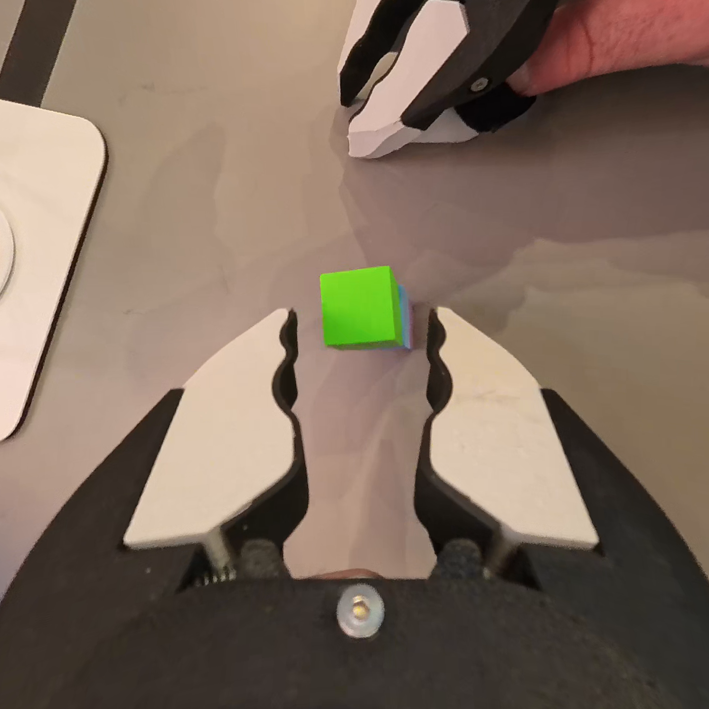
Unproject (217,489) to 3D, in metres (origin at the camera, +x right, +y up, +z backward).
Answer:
(-0.024, -0.024, -0.069)

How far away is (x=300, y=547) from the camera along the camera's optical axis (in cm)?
21.1

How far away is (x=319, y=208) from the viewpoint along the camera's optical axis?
217 millimetres

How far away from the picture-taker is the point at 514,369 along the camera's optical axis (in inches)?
3.79

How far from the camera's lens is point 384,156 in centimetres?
20.9

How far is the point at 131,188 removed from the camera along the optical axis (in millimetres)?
248

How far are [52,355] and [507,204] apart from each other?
0.966 ft

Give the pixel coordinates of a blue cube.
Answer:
[405, 317]

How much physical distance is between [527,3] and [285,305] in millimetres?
161

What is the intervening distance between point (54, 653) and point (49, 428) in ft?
0.852

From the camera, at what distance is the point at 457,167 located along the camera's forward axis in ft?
0.651

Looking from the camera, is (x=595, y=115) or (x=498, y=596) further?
(x=595, y=115)

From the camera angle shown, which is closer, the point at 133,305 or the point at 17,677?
the point at 17,677

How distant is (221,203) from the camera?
0.232m

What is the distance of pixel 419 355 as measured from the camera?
20.0 cm

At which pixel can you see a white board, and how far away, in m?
[31,233], 0.260 m

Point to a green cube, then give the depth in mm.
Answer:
(359,307), 131 mm

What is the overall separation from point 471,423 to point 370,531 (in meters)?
0.144

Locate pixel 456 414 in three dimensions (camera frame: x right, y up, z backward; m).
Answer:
(0.022, -0.013, -0.083)
